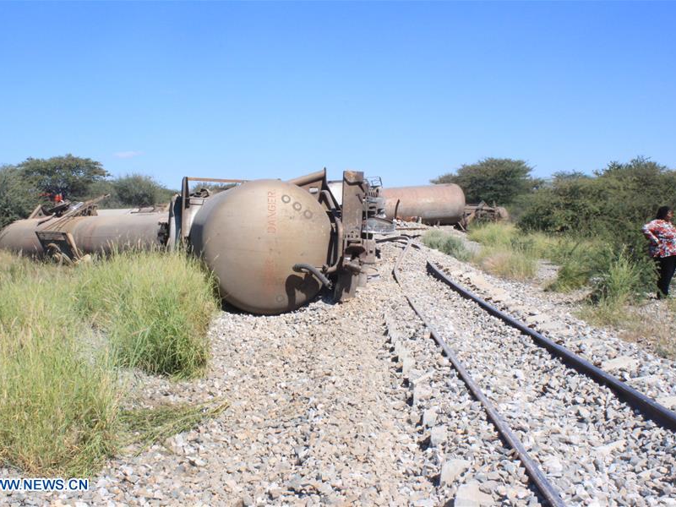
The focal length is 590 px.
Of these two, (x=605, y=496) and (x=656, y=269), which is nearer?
(x=605, y=496)

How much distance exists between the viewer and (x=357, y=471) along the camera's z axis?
4.52 meters

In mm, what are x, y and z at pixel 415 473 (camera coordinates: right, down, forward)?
(606, 1725, 4587)

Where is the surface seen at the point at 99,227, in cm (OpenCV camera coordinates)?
(-550, -59, 1348)

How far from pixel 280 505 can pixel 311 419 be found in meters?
1.38

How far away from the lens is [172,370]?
6.85 metres

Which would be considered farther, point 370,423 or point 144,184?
point 144,184

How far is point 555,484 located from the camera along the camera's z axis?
4.17 m

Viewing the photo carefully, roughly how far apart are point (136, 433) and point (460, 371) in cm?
341

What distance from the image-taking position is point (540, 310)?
1049 centimetres

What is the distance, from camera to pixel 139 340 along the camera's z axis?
6.59 meters

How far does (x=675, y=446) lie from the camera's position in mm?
4629

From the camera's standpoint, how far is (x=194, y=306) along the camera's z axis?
8302mm

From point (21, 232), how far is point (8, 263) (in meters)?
4.59

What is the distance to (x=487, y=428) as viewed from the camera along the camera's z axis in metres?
5.07

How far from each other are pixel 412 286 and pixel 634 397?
7041 mm

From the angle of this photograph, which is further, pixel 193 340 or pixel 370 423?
pixel 193 340

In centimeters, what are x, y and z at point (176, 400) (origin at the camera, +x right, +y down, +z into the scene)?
(-172, 156, 623)

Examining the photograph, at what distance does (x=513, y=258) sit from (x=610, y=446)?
12.2m

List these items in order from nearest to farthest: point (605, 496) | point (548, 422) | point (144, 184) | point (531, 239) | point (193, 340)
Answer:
point (605, 496) < point (548, 422) < point (193, 340) < point (531, 239) < point (144, 184)

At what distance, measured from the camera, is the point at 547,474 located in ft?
14.2

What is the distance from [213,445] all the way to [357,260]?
205 inches

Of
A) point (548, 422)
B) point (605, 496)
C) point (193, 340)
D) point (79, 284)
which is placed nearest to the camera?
point (605, 496)
